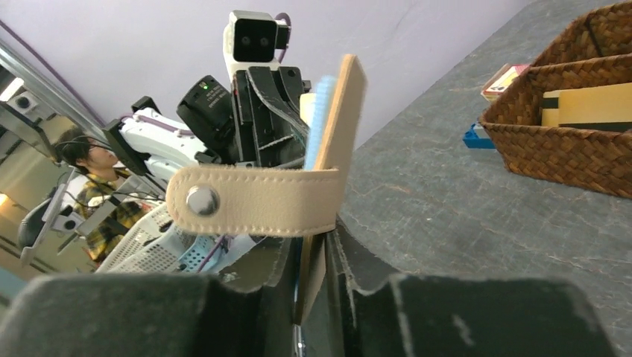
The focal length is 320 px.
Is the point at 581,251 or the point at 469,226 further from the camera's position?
the point at 469,226

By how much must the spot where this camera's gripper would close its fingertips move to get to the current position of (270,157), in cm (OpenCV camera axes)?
(-3.8, -3.7, 13.8)

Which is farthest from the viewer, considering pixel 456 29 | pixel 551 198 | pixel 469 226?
pixel 456 29

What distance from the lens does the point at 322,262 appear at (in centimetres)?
12.2

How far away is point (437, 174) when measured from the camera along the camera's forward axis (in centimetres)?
48.1

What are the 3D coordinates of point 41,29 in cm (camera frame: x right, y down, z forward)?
(-57.8, -31.9, 67.7)

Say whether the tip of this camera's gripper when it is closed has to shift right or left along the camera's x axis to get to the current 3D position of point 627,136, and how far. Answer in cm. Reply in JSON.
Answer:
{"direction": "right", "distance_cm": 22.4}

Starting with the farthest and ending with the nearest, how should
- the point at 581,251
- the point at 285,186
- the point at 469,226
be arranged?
the point at 469,226 → the point at 581,251 → the point at 285,186

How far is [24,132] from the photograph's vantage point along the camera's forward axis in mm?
694

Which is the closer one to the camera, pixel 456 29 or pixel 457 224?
pixel 457 224

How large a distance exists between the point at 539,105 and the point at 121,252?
40.68 inches

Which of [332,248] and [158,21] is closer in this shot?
[332,248]

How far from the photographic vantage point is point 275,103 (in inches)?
10.80

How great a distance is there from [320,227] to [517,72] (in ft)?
1.707

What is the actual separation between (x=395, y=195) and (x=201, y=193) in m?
0.461

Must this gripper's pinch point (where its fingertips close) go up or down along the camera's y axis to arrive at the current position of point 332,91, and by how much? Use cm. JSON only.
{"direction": "up", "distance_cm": 4.8}

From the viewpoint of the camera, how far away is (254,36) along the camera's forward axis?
302 millimetres

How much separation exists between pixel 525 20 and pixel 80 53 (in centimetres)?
94.1

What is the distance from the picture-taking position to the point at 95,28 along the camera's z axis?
68.6 centimetres

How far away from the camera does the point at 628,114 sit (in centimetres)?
29.7

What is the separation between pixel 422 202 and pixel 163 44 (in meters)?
0.642

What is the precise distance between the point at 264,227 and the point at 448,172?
428 millimetres

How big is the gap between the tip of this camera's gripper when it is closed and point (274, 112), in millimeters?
142

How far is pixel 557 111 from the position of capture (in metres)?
0.359

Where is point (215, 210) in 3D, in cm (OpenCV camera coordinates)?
(-2.8, 0.9, 9.1)

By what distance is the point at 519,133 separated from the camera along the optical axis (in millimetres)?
319

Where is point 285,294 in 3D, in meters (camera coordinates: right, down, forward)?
(-0.007, 0.029, 0.080)
